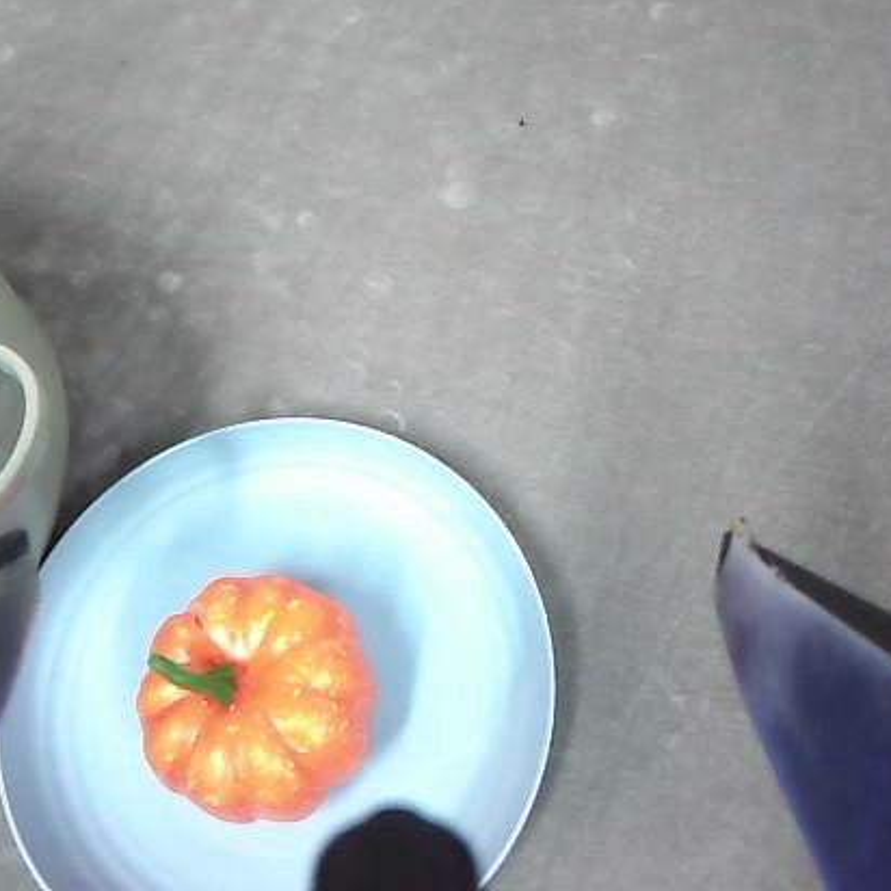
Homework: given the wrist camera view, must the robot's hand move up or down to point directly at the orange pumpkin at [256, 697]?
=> down
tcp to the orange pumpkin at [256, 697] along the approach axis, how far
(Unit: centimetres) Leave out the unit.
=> 14
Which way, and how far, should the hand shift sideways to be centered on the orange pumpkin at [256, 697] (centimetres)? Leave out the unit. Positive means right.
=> -4
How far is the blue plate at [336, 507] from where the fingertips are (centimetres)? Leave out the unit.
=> 27
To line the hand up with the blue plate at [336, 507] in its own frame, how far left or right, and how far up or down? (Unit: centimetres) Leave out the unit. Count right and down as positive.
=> [-2, 12]
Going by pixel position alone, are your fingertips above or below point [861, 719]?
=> above
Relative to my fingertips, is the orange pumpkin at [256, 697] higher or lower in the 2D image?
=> lower
